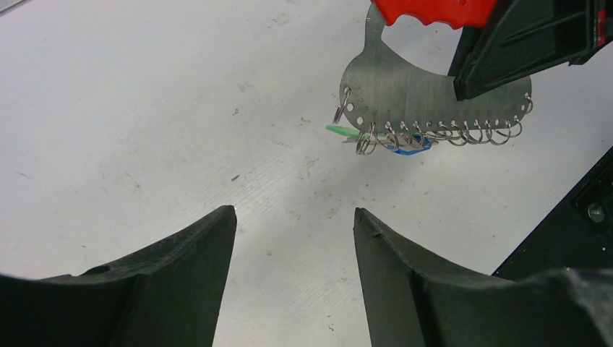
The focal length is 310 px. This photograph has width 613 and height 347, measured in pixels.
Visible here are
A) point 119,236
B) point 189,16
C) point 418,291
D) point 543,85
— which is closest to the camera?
point 418,291

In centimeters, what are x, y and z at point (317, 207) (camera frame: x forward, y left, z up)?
(43.5, -1.8, -4.2)

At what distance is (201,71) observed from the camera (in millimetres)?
435

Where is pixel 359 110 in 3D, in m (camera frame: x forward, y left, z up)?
(0.169, -0.030, 0.036)

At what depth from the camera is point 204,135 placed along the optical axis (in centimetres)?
42.4

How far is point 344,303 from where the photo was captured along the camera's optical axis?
1.390ft

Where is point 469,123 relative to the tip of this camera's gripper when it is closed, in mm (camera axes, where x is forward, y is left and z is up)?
(51, -111, 51)

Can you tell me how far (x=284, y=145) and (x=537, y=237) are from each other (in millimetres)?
416

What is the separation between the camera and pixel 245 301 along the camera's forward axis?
1.329ft

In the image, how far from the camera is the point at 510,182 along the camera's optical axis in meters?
0.49

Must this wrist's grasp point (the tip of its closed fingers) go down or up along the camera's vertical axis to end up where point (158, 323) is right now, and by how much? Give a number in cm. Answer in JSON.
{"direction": "down", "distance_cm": 1.7}

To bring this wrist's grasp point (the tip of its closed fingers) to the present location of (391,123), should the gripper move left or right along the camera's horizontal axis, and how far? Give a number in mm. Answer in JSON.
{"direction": "right", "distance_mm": 54}

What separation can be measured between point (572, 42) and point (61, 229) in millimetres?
524

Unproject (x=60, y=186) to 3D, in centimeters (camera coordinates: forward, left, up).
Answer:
(38.8, 30.7, -1.2)

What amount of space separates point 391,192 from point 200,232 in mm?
385

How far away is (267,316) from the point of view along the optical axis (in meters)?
0.41

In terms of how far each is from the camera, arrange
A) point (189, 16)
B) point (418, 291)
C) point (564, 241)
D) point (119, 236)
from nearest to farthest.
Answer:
point (418, 291) → point (119, 236) → point (189, 16) → point (564, 241)

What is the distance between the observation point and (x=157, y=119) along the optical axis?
41.8 cm

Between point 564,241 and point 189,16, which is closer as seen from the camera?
point 189,16

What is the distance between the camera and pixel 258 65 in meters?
0.45

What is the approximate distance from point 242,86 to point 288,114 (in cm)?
7.5

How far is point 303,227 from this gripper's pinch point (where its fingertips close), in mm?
284

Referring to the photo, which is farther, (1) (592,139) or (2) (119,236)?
(1) (592,139)

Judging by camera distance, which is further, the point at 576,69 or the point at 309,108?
the point at 576,69

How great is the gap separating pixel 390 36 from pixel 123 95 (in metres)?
0.40

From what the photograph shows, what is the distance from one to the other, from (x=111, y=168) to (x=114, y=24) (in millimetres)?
201

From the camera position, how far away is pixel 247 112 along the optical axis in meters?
0.44
